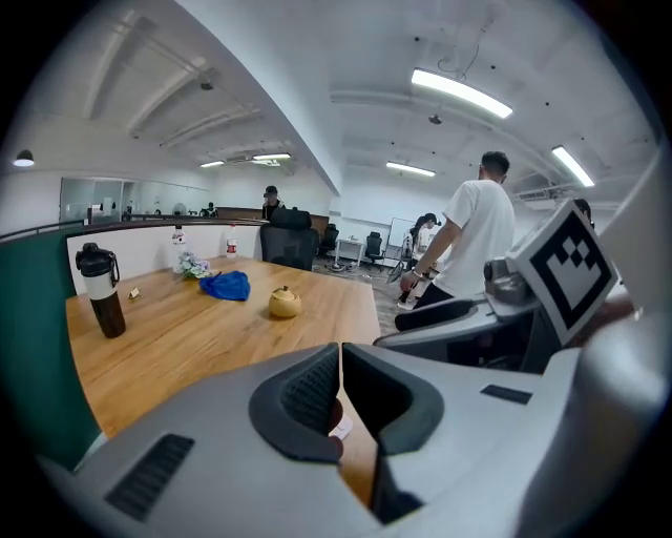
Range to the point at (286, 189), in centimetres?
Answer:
about 486.4 centimetres
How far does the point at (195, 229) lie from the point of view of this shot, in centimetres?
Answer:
about 69.1 centimetres
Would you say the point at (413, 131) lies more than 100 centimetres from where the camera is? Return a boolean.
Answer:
true
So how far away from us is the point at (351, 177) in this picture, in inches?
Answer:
about 177.9 inches
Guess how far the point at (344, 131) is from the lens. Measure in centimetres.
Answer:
about 298.4 centimetres
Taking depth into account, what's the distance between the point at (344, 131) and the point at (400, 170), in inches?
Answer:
about 81.7 inches
